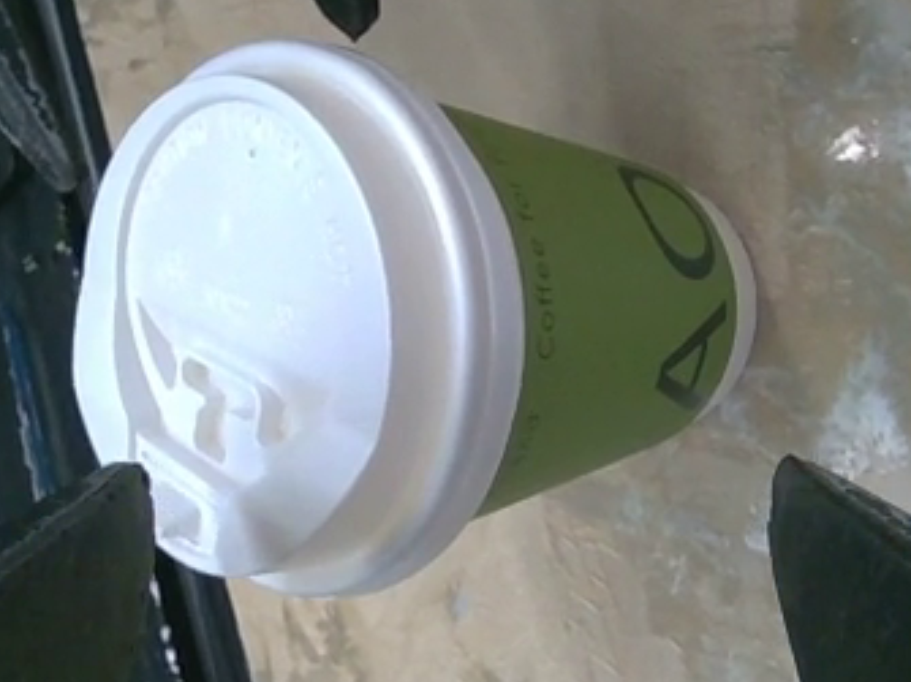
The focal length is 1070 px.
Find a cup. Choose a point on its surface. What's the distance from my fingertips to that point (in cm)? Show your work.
Where the fingertips would meet: at (457, 485), depth ~ 14.9 cm
Cup: at (382, 313), depth ~ 14.2 cm
Forward = object depth - fingertip depth = 14.2 - 14.9 = -0.7 cm
Right of the fingertips ~ -1.0 cm
Down from the fingertips ~ -2.4 cm
Straight-line distance = sqrt(forward**2 + right**2 + down**2) = sqrt((-0.7)**2 + (-1.0)**2 + (-2.4)**2) = 2.7 cm
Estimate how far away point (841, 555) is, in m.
0.12
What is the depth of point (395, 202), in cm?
14.4
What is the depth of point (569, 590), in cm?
27.5
